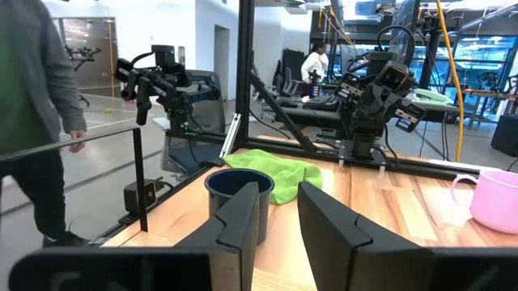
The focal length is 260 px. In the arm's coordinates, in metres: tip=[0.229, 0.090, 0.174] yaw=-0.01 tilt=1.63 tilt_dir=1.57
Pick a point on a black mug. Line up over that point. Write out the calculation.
Black mug: at (225, 181)
Where the gripper would land: below the image
Error right in the image ≈ -0.053 m
Error up in the image ≈ 0.286 m
Image right, in the arm's axes = (cos(yaw), sin(yaw)) = (cos(-0.01), sin(-0.01)) = (1.000, -0.010)
Image up, in the arm's axes = (-sin(yaw), cos(yaw)) = (0.010, 1.000)
Move = error right × image right + error up × image up = -0.053 × (1.000, -0.010) + 0.286 × (0.010, 1.000) = (-0.050, 0.287) m
New position = tip + move = (0.229, 0.090) + (-0.050, 0.287) = (0.179, 0.377) m
Distance to move = √((-0.050)² + 0.287²) = 0.291 m
Lined up before the move (within 0.02 m)? 0.291 ≥ 0.02, so no
